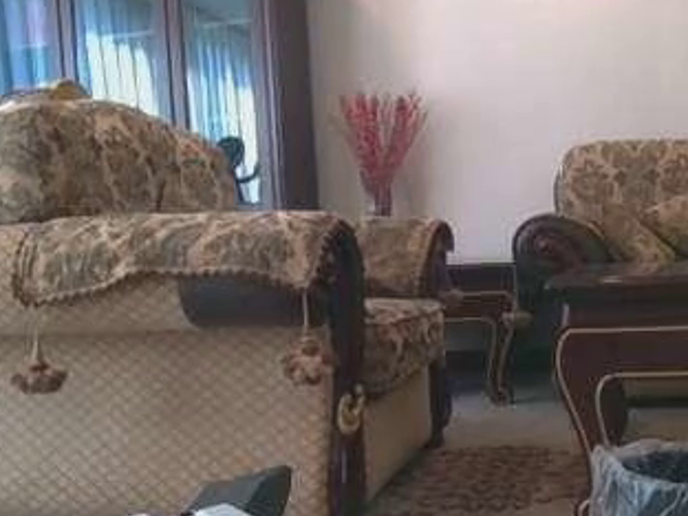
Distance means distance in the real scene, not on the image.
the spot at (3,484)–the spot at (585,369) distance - 1.18m
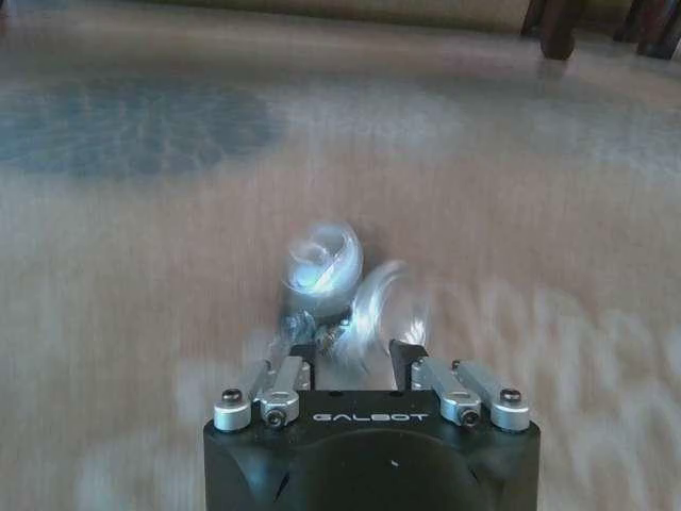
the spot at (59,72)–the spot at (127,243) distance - 0.54m
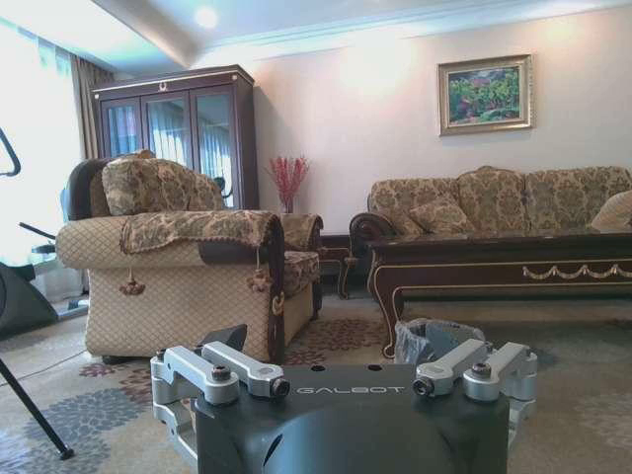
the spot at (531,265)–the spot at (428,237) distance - 0.46m
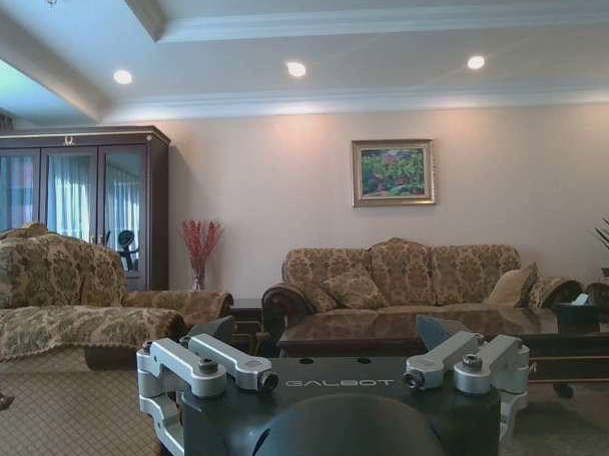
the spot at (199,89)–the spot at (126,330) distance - 2.88m
